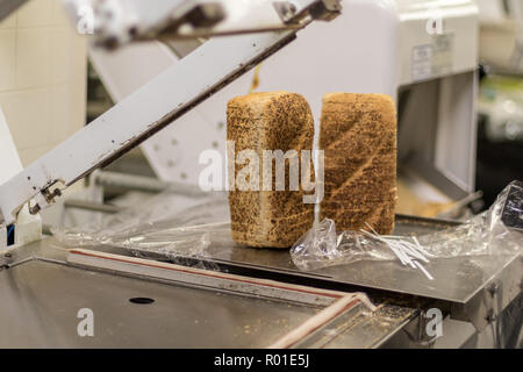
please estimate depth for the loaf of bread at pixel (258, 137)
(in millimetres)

1764 millimetres

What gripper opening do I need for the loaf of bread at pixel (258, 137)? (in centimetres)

12.0 centimetres

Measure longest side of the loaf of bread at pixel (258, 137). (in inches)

8.7 inches

